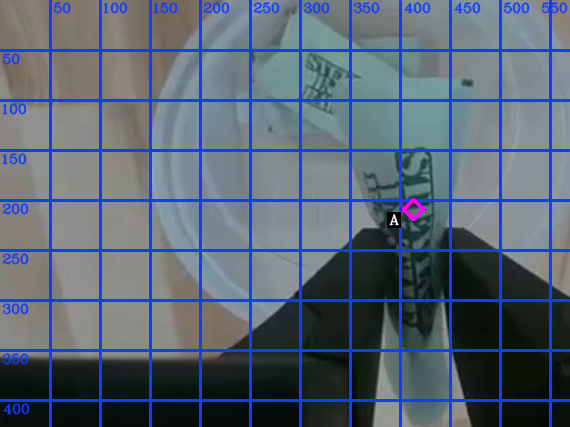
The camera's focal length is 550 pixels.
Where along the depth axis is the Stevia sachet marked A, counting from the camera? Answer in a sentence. The picture puts the Stevia sachet marked A at a depth of 98 mm.
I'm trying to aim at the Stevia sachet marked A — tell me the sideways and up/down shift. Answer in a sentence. The lateral and vertical move bringing the gripper in line with the Stevia sachet marked A is 1 mm to the left and 12 mm up.
